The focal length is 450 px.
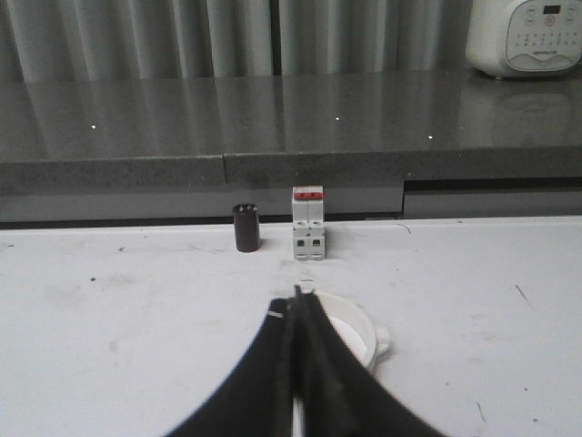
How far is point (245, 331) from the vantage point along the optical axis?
40.6 centimetres

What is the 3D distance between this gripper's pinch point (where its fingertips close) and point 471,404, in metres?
0.267

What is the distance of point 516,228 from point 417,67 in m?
0.724

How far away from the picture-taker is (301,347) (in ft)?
0.287

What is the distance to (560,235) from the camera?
1.751 feet

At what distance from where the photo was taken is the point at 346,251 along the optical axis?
0.521 metres

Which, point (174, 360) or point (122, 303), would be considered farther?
point (122, 303)

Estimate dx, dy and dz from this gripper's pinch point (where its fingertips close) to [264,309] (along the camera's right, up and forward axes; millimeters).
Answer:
(-26, -66, 316)

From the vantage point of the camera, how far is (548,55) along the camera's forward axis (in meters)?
0.861

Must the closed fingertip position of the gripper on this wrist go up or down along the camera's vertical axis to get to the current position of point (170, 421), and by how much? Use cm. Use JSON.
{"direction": "down", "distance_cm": 12.1}

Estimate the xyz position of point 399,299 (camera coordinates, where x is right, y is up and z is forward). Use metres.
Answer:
(0.109, -0.089, 0.438)

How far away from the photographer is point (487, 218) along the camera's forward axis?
58.4 centimetres

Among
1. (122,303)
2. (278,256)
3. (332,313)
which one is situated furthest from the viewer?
(278,256)

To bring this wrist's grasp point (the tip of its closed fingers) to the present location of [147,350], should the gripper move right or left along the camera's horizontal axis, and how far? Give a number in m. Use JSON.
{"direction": "left", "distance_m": 0.124}

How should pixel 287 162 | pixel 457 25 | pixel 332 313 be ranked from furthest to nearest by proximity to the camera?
pixel 457 25 → pixel 287 162 → pixel 332 313

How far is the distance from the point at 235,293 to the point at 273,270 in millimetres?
54

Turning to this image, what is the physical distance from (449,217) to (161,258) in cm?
37.0

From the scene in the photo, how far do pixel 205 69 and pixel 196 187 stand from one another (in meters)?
0.683

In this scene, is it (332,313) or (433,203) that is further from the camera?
(433,203)

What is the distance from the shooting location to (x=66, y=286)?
1.588ft

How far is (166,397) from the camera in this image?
1.125 ft

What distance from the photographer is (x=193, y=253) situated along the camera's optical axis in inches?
21.06

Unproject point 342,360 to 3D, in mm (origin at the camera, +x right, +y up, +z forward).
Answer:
(10, -28, 82)

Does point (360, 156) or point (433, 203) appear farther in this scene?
point (433, 203)

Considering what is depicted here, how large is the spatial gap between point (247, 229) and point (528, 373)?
0.306 m

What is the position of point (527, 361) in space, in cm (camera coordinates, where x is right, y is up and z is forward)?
(19.0, -12.2, 35.7)

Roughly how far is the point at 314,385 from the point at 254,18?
3.681 ft
